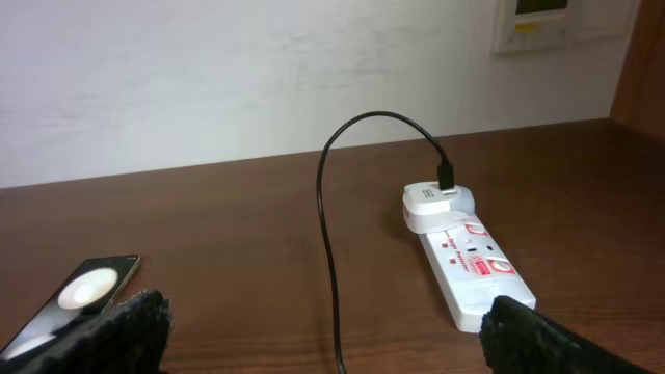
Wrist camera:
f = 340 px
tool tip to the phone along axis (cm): 19.1
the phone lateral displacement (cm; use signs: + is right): -25.2
